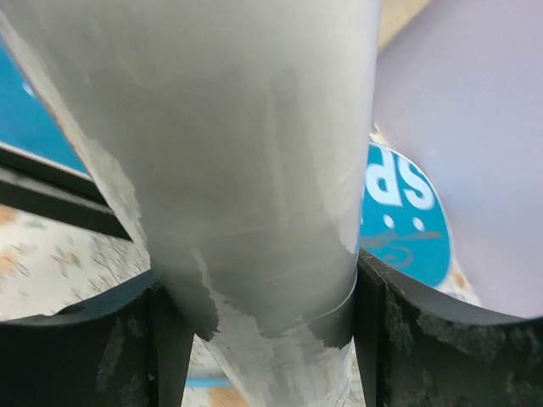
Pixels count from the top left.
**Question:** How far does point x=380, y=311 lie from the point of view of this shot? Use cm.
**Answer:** 9.5

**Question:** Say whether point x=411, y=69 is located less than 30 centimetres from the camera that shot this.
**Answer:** nope

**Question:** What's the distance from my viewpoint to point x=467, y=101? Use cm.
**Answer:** 50.3

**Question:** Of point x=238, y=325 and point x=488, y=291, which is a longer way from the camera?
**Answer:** point x=488, y=291

